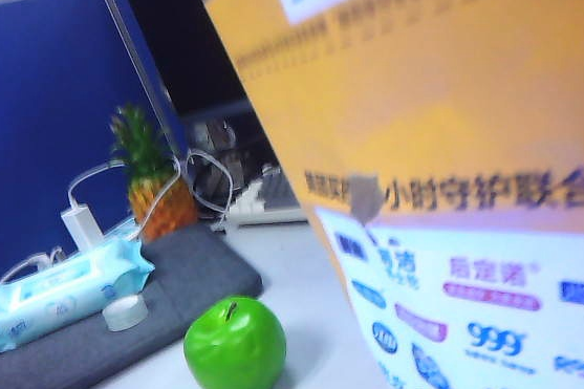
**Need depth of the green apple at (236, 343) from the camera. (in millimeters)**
about 356 mm

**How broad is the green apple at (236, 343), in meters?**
about 0.079 m

